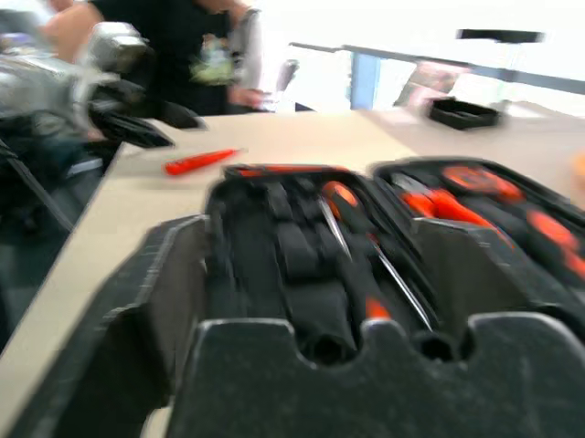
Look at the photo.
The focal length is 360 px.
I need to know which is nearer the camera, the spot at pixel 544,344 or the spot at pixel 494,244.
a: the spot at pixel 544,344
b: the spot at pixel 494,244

a: the spot at pixel 544,344

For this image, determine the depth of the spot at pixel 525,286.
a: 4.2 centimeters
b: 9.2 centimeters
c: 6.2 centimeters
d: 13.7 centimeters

c: 6.2 centimeters

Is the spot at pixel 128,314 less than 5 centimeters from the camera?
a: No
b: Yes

a: No

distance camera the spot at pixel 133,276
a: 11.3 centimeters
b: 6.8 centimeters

b: 6.8 centimeters

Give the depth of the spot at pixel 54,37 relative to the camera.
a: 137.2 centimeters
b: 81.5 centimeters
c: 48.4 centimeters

b: 81.5 centimeters

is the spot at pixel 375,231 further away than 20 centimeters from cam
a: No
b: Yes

b: Yes

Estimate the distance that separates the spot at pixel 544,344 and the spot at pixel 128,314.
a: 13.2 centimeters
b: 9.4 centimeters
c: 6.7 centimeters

c: 6.7 centimeters

